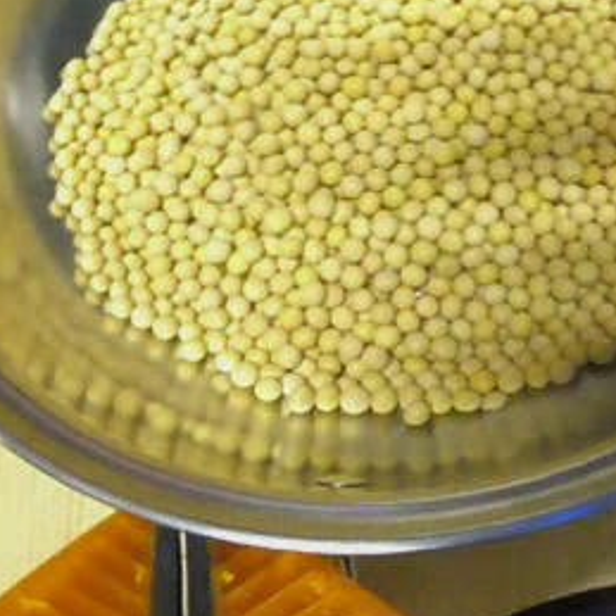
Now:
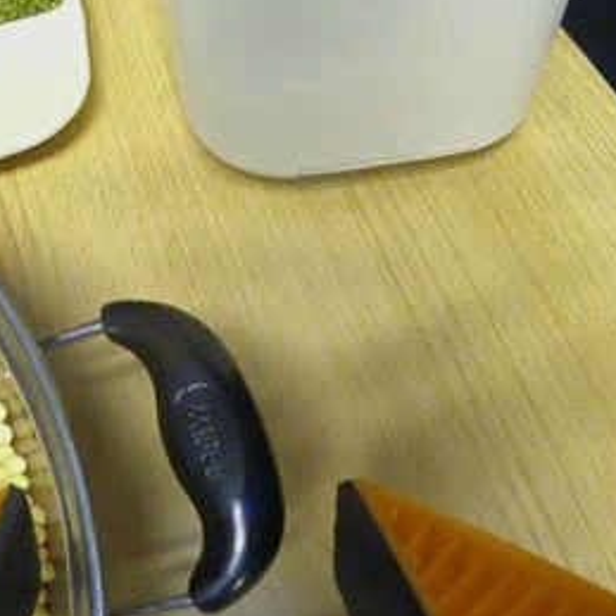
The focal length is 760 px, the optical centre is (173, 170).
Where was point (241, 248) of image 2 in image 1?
out of view
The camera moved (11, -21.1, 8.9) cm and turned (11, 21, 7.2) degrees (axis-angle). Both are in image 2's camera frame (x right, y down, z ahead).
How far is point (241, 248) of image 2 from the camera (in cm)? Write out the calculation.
Match in image 1: out of view, so can't triangulate
Estimated depth ~ 24.7 cm
